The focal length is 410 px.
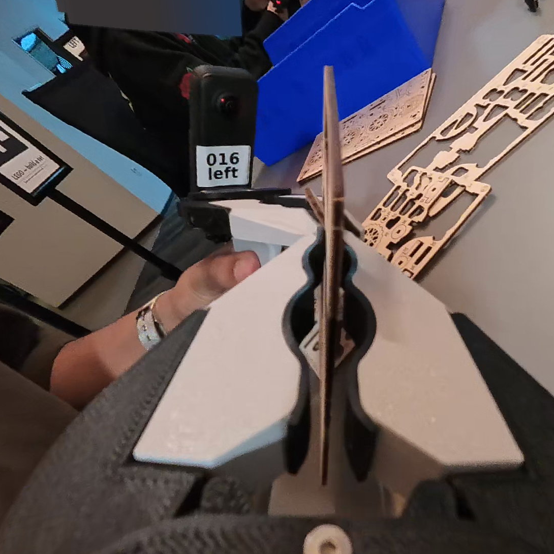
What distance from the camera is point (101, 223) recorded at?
107.7cm

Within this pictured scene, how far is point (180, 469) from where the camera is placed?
66 mm

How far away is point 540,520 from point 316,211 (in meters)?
0.169

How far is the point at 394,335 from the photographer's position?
8.5 cm

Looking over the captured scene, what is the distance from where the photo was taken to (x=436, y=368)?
77 millimetres

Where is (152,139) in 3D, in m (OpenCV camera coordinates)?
(-0.349, -0.401, 1.239)

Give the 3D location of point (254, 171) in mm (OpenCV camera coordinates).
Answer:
(-30, -165, 642)

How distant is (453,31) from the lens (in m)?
0.430

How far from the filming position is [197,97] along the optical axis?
0.276 m

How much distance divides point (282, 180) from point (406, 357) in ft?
1.560

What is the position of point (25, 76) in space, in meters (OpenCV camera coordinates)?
(-2.293, -1.872, 4.123)

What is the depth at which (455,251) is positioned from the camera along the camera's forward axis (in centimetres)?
24.3

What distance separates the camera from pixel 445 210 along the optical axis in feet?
0.887

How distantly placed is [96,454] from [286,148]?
53.0cm

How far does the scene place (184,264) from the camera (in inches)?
122.29
